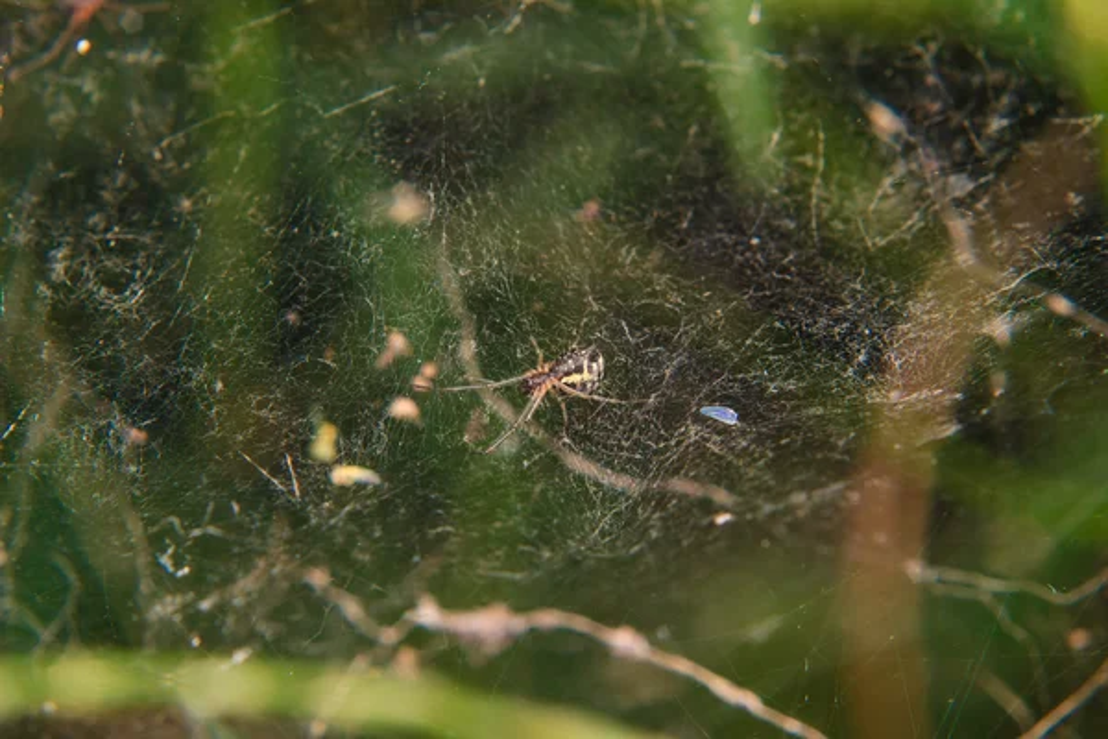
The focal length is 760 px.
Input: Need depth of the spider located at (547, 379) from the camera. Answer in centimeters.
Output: 4.8 cm
